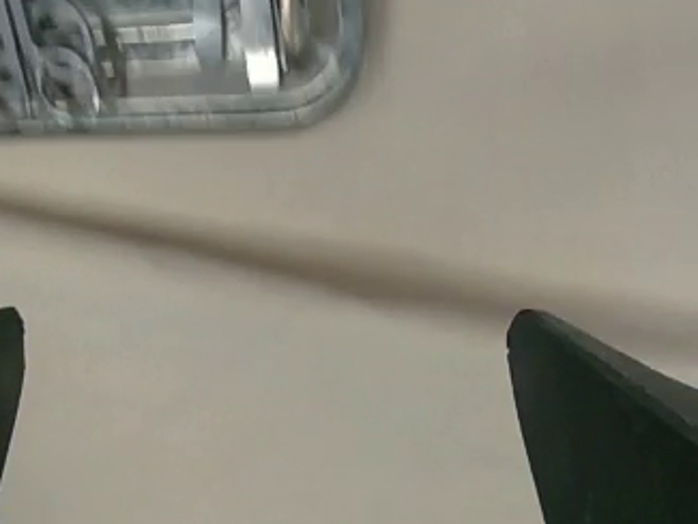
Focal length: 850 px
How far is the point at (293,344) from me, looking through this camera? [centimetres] Looking through the camera, the point at (293,344) is about 34.5cm away.
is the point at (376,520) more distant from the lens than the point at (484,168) yes
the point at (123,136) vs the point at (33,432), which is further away Comparing how far the point at (123,136) and the point at (33,432) are from the camera, the farther is the point at (33,432).
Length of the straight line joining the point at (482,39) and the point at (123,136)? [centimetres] The 3D distance between the point at (482,39) and the point at (123,136) comes to 13.6cm.
